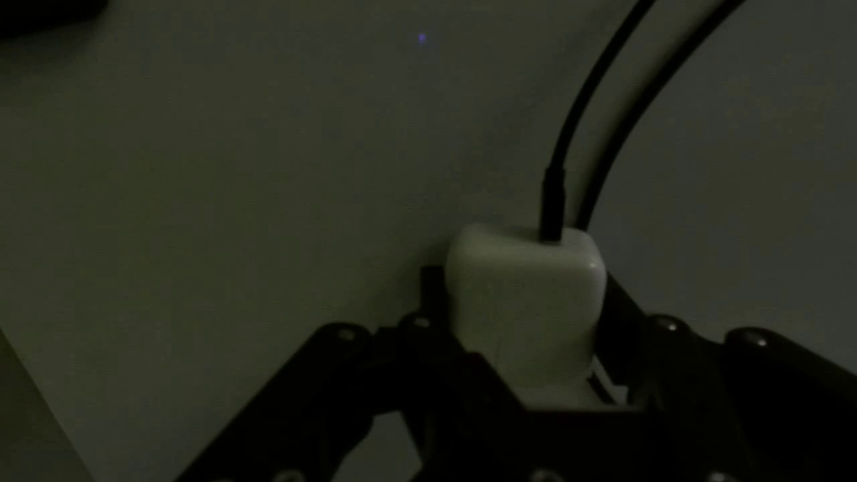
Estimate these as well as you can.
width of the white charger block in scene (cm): 4.2
